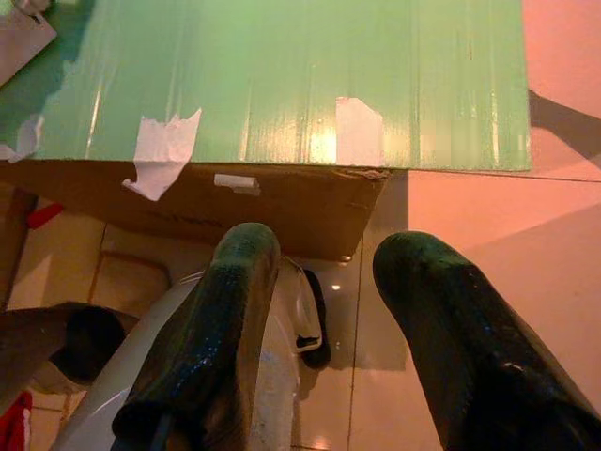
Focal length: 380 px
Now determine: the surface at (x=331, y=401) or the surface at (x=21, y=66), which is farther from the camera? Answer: The surface at (x=331, y=401)
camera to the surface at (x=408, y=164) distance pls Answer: 25.5 centimetres
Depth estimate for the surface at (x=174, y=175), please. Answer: 27.0 centimetres
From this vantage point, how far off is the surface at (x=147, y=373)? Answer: 5.8 centimetres
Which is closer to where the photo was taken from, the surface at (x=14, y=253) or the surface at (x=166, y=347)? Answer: The surface at (x=166, y=347)
